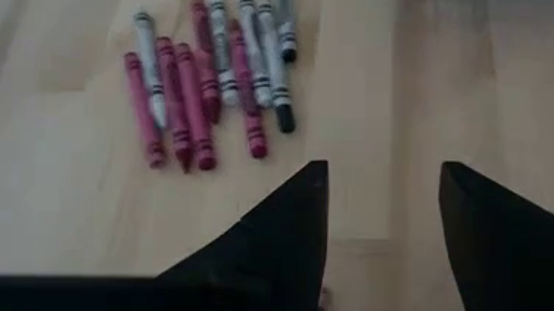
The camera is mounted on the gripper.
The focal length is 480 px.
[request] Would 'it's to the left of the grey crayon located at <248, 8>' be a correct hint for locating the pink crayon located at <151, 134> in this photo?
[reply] Yes
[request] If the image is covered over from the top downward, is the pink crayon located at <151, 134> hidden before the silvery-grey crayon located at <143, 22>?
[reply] No
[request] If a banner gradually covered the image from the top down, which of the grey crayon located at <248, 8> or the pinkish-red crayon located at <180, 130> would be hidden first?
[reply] The grey crayon
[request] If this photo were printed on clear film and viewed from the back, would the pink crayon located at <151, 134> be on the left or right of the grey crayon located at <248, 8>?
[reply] Right
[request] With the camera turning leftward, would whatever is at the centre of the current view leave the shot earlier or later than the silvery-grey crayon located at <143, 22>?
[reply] Earlier
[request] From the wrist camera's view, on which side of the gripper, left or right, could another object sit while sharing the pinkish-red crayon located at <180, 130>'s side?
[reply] Left
